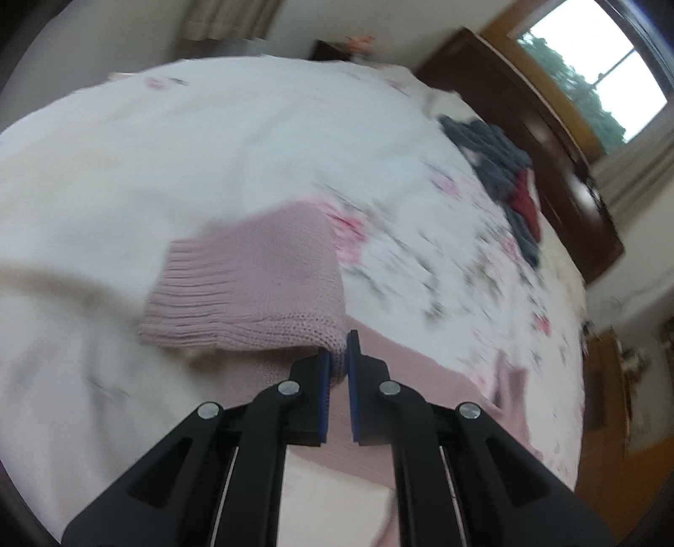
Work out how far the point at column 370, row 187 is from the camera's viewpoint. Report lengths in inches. 15 inches
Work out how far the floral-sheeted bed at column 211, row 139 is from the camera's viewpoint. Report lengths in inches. 10 inches
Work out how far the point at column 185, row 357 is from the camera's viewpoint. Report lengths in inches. 6 inches
